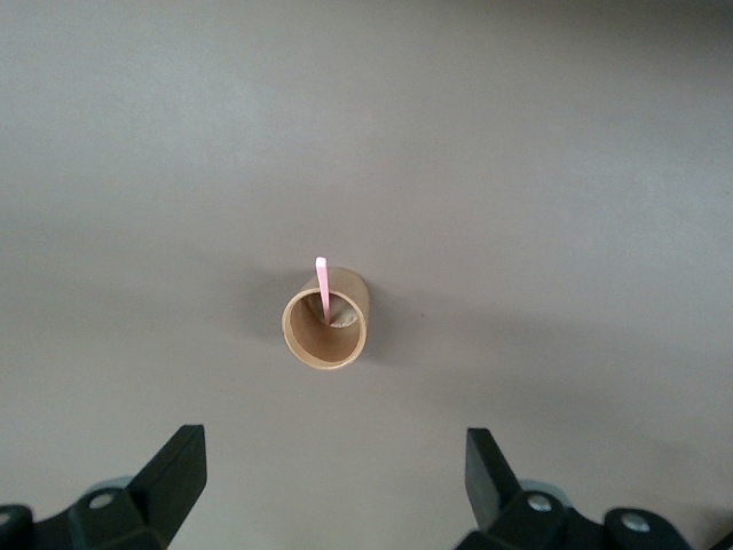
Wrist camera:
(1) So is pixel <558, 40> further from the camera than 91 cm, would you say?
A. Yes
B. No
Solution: B.
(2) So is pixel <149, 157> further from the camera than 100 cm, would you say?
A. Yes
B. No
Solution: B.
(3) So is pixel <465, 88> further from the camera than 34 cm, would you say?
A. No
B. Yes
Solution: B.
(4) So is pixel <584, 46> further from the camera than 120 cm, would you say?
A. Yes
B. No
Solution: B.
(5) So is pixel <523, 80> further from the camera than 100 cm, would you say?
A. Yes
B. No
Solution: B.
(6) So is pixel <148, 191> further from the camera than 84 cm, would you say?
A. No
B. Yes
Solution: A.
